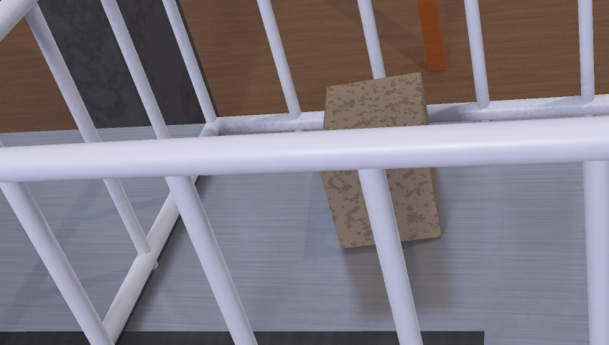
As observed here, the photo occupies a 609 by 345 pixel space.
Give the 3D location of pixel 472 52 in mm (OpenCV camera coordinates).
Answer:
(78, -56, 396)

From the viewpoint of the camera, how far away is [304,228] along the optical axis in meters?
0.389

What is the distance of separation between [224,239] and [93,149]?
19.4 centimetres

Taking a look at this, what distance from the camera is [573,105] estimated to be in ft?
1.312

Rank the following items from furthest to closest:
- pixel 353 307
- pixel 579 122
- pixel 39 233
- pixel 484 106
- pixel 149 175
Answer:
pixel 484 106 > pixel 353 307 > pixel 39 233 > pixel 149 175 > pixel 579 122

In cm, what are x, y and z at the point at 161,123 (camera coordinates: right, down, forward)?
(-6.8, -2.3, 40.1)

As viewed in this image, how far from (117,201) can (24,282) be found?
7.8 centimetres

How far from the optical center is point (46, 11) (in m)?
1.523

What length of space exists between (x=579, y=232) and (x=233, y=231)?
0.155 meters

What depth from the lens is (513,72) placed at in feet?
6.465

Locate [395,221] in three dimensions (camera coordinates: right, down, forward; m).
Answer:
(0.022, 0.012, 0.201)

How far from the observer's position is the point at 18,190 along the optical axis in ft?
0.726

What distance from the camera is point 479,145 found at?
176 mm

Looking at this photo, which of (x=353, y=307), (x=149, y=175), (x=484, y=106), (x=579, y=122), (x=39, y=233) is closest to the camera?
(x=579, y=122)

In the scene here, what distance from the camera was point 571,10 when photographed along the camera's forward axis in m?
2.126

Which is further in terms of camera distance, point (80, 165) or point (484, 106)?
point (484, 106)

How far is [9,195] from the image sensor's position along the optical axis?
0.222 meters

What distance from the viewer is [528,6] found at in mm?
2188

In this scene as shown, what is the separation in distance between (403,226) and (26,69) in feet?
7.918

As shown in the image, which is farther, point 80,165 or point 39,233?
point 39,233

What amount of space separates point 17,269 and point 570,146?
1.035 ft

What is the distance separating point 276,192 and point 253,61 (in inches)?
75.13

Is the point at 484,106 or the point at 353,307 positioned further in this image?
the point at 484,106
